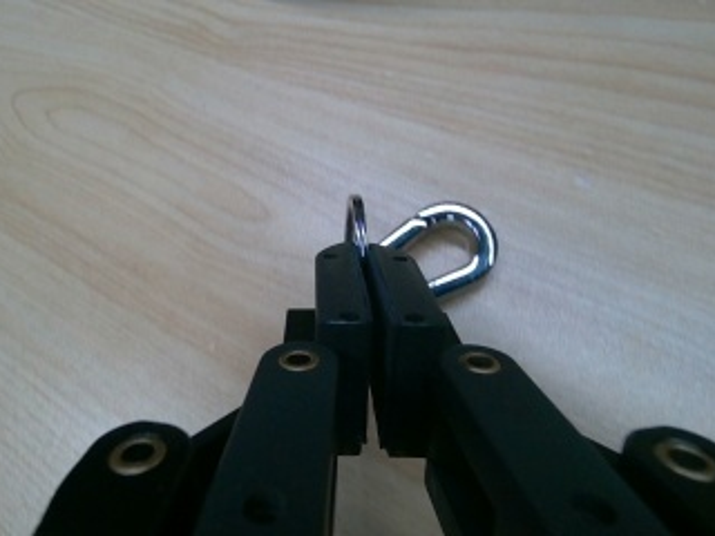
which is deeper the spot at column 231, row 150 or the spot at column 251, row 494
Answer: the spot at column 231, row 150
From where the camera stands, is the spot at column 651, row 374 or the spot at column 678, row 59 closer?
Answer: Should be the spot at column 651, row 374.
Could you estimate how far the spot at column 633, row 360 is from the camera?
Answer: The depth is 0.115 meters.
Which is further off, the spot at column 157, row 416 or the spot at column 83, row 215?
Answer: I'd go with the spot at column 83, row 215.
